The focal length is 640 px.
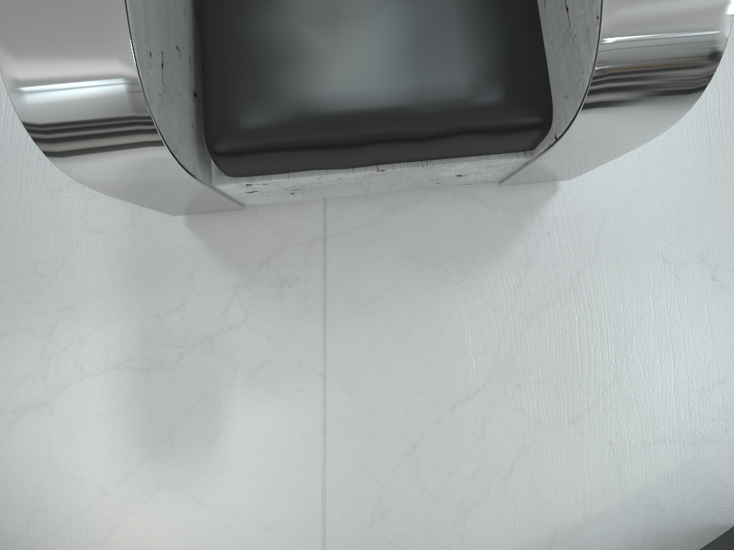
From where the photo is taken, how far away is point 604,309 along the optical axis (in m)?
1.33

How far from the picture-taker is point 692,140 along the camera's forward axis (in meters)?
1.34

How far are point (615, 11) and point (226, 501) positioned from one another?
1143 millimetres

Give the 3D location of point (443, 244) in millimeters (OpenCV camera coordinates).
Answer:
(160, -24, 1333)

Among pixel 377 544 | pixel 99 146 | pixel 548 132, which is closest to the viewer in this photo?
pixel 99 146

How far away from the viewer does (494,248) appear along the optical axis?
1.33 m

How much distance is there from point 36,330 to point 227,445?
0.47m

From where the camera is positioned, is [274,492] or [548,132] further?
[274,492]

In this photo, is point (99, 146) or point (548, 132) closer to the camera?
point (99, 146)

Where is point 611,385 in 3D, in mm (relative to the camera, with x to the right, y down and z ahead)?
(509, 271, 1324)

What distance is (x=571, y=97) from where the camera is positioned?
82 centimetres

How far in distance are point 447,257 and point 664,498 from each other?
671 mm

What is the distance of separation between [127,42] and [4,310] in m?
0.88

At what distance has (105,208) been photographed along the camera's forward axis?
4.38ft

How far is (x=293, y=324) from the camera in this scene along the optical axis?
133 centimetres

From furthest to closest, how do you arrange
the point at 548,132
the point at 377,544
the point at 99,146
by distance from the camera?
the point at 377,544 → the point at 548,132 → the point at 99,146

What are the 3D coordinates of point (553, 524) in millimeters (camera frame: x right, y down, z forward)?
(385, 557, 1315)

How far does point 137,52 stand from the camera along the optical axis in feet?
2.33

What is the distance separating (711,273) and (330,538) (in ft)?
3.17

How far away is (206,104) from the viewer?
2.98ft

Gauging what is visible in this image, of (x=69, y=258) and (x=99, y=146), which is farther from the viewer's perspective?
(x=69, y=258)

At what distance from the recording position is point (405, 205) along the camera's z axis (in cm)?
134

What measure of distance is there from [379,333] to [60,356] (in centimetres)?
67
